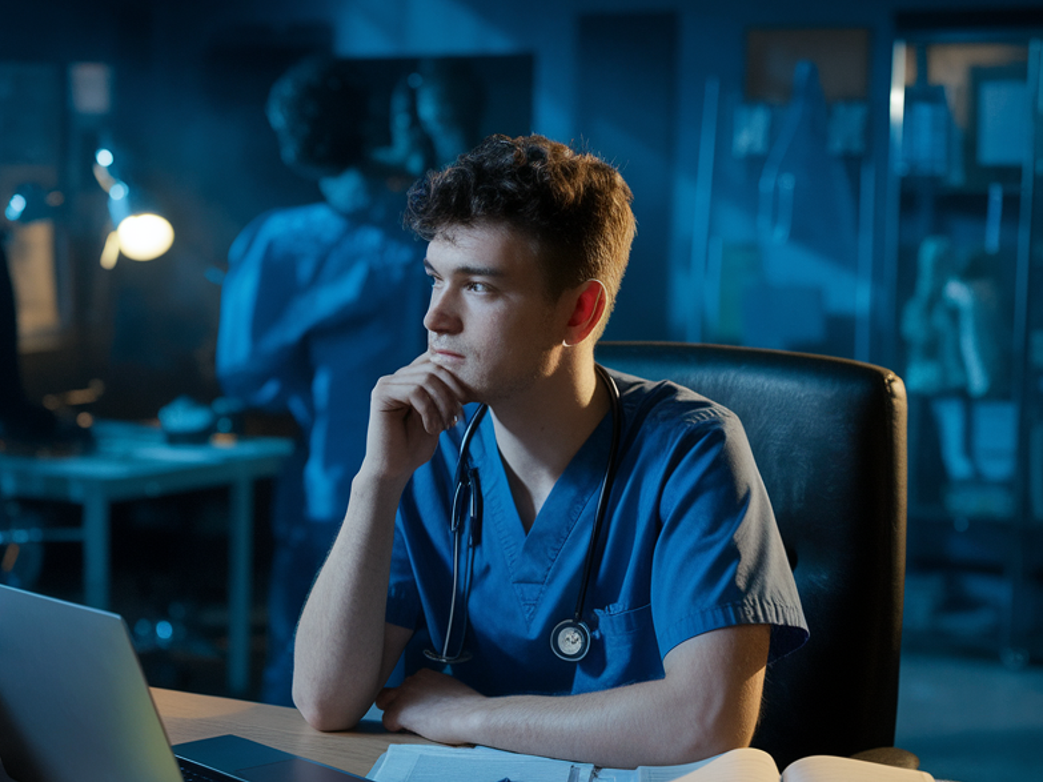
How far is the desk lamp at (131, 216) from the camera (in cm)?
414.8
